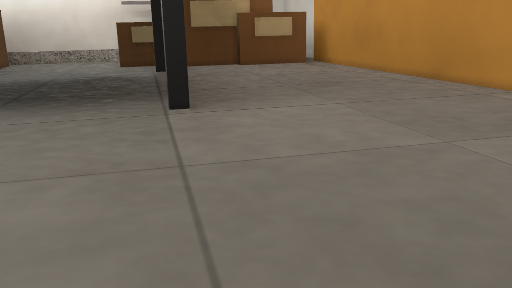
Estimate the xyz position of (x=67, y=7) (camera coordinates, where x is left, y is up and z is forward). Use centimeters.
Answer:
(184.6, 133.7, 434.4)

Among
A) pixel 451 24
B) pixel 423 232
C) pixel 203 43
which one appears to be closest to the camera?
pixel 423 232

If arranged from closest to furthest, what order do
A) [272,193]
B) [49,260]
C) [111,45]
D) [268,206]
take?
1. [49,260]
2. [268,206]
3. [272,193]
4. [111,45]

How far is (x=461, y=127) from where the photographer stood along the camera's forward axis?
115.3 centimetres

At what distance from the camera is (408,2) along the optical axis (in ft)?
7.87

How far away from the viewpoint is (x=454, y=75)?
2088 millimetres

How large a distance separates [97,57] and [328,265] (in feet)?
14.18

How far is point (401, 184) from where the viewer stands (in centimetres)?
74.3

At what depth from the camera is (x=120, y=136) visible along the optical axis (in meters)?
1.14

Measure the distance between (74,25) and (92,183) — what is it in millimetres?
4107

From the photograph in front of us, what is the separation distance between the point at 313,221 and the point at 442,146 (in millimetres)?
504

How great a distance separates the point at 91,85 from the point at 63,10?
246.8 cm

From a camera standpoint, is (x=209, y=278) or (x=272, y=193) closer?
(x=209, y=278)

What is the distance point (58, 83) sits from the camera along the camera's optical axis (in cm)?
246.7

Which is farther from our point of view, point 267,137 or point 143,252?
point 267,137

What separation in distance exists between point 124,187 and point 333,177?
36.4 centimetres

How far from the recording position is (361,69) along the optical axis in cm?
288.3

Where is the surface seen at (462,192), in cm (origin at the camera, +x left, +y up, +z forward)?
(-32.6, -7.7, 70.0)

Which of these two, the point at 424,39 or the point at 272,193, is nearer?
the point at 272,193

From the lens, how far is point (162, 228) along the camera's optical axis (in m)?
0.60

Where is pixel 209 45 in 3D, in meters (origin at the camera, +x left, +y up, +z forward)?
(0.368, 0.778, 3.506)

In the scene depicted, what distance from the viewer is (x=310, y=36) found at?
4238 mm

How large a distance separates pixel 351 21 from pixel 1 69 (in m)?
2.84
